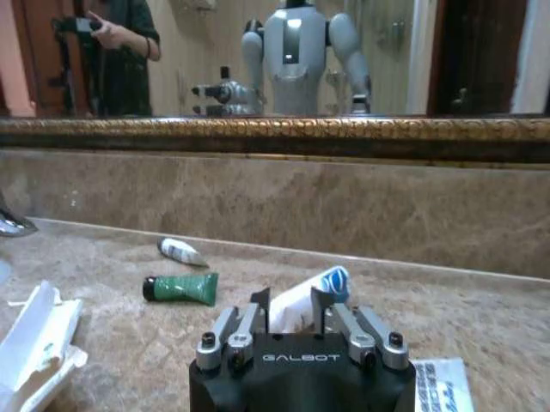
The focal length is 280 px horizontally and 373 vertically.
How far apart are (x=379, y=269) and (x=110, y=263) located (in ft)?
1.487

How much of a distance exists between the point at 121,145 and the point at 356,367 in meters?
0.589

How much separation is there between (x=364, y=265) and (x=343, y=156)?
5.44 inches

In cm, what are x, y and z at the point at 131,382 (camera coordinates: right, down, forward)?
(-14.4, 12.7, 27.7)

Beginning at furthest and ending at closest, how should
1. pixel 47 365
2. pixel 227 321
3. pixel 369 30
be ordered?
pixel 369 30
pixel 47 365
pixel 227 321

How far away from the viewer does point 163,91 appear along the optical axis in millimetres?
2387

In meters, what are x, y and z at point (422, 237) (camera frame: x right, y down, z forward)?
(0.232, 0.030, 0.447)

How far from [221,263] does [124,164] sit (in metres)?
0.278

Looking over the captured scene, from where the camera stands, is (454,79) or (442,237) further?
(454,79)

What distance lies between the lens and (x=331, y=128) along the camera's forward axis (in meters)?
0.444

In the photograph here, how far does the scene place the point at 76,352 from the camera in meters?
0.256

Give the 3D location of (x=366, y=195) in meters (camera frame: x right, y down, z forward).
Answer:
(0.146, -0.021, 0.459)

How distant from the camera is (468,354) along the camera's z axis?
0.987 feet

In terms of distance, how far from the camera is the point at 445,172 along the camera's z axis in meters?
0.422

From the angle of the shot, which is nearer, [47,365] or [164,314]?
[47,365]

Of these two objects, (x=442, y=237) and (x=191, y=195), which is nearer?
(x=442, y=237)

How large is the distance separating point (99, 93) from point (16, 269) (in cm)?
125.9

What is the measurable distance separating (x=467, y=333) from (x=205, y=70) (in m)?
2.927

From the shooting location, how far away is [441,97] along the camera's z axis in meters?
1.406

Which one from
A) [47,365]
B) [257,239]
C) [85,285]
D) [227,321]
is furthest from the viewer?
[257,239]

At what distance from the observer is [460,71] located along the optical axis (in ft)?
4.400

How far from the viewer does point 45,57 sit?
2069 mm

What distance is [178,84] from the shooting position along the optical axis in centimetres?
255.1
